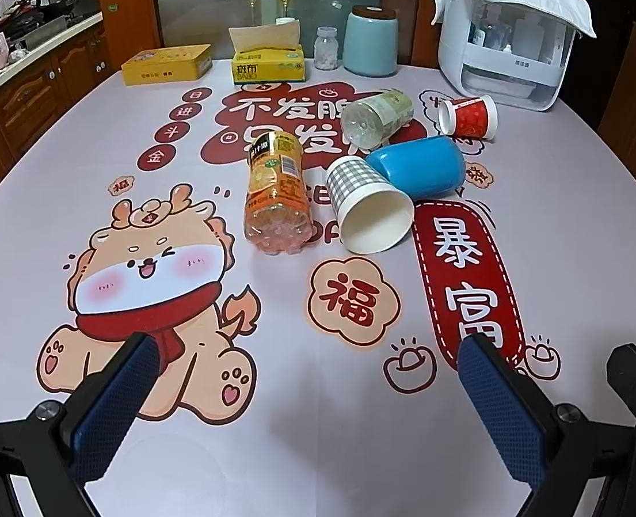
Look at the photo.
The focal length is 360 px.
Along the optical axis, the yellow tin at [168, 65] is offset behind the orange juice bottle at [277, 193] by 28.6cm.
Seen from the camera, the white organiser at [507, 40] lies at a depth of 50.4cm.
The photo places the grey-checked paper cup at [366, 205] at a depth of 30.5cm.
The camera is separated from the blue plastic cup at [418, 166] by 35.4cm.
The camera's distance to the red paper cup at [470, 117] is greater than its distance to the surface at [472, 407] by 20.9cm.
The estimated depth of the surface at [362, 318] from the camera is 29.6cm.
Of the surface at [494, 311] and the surface at [92, 198], the camera is closer to the surface at [494, 311].
The camera sees the surface at [577, 82] at a depth of 209.8cm.
